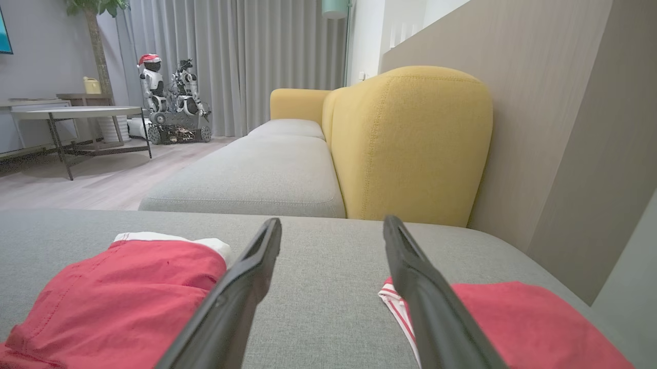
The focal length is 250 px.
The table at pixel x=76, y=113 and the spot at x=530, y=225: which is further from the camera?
the table at pixel x=76, y=113
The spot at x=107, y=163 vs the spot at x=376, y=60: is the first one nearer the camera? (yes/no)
no
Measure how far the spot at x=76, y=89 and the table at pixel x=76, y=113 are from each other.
It's about 150 centimeters.
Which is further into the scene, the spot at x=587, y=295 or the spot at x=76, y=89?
The farther one is the spot at x=76, y=89.
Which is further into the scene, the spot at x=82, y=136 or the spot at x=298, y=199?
The spot at x=82, y=136, I'd say.
